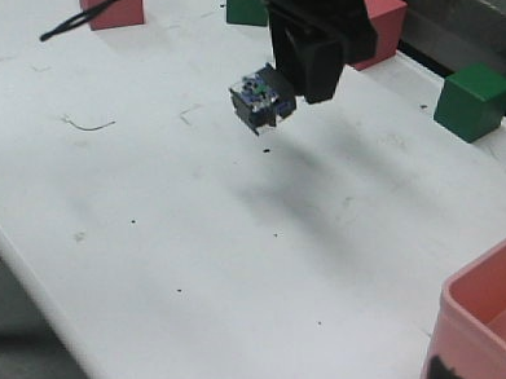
Question: In a mirror-image copy of this photo, is the green cube at [475, 95] to the right or left of the red cube at [386, 9]?
Answer: Left

Question: Which word wrongly describes where the red cube at [386, 9] is relative to the green cube at [475, 95], left or right?
Answer: Right

Question: Measuring in pixels up from the bottom edge of the photo, is the red cube at [386, 9] at a lesser height than the green cube at [475, 95]?
Answer: No

